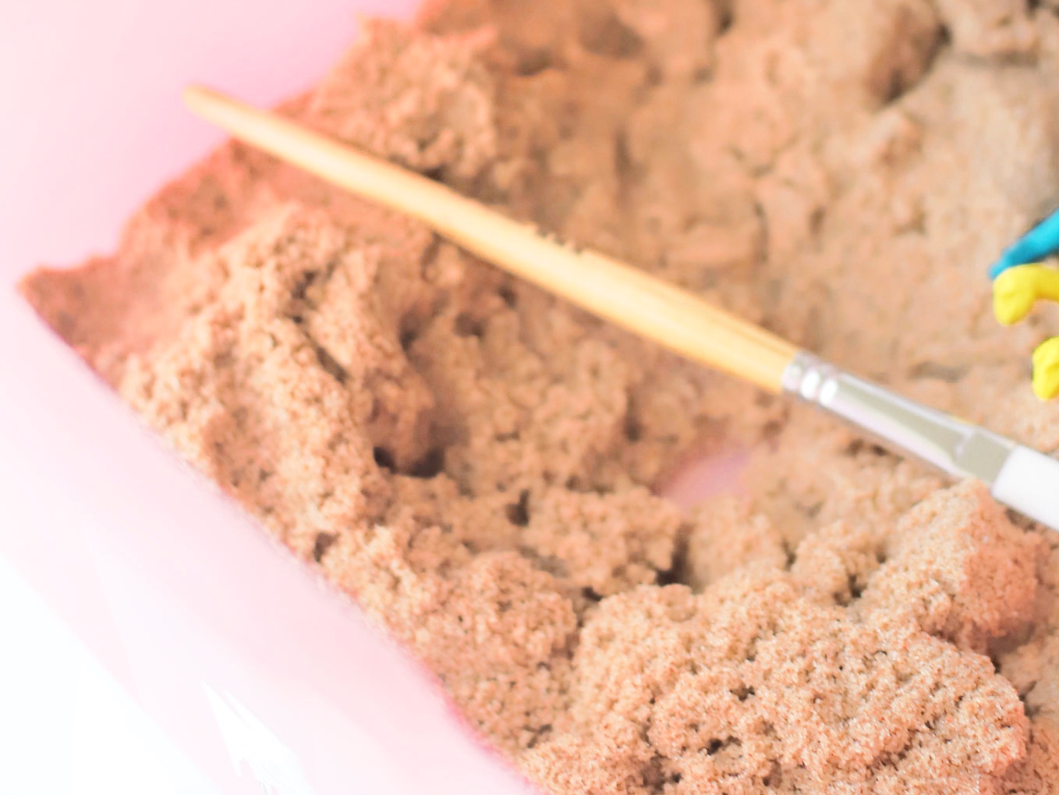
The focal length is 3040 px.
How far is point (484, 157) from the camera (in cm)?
52.3
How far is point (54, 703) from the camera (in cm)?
49.7
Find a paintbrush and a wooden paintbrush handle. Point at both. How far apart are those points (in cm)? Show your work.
Paintbrush: at (701, 327), depth ≈ 48.8 cm
Wooden paintbrush handle: at (516, 246), depth ≈ 49.9 cm
Gap in the image plane ≈ 3.3 cm
Depth gap = 49.9 - 48.8 = 1.1 cm
Distance = √(gap in the image plane² + depth gap²) = √(3.3² + 1.1²) = 3.5 cm
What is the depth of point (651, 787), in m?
0.44
